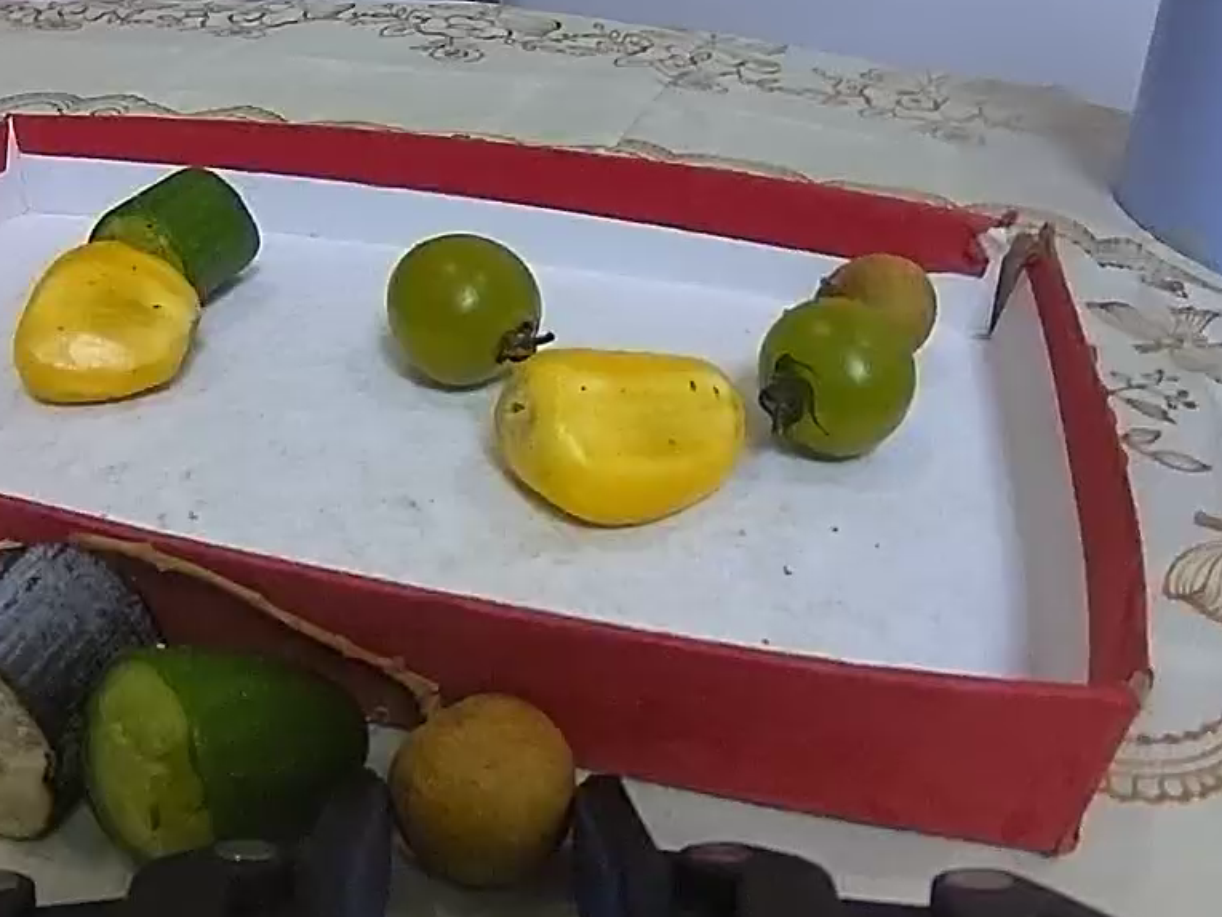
Q: If the green cucumber chunk near (184,226) is tapped gently on its right side as the camera sees it, so it shifts a bit, are the green tomato near (461,311) and the green cucumber chunk near (184,226) closer together or further apart afterwards? Format: JSON
A: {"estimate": "further apart"}
Q: Seen from the camera, does reaching the green cucumber chunk near (184,226) from its left put the hand between the green tomato near (461,311) and the green cucumber chunk near (184,226)? Format: JSON
A: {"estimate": "no"}
